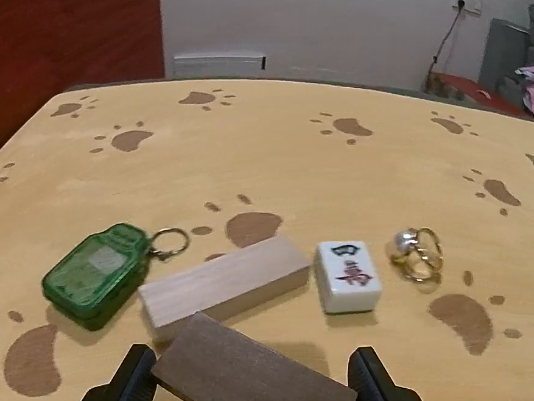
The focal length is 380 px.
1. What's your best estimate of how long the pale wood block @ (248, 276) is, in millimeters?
90
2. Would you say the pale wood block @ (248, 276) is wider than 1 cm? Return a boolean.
true
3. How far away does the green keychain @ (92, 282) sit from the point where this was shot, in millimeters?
184
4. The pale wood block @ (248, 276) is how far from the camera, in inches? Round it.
8
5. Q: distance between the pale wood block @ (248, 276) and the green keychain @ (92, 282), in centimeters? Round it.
8
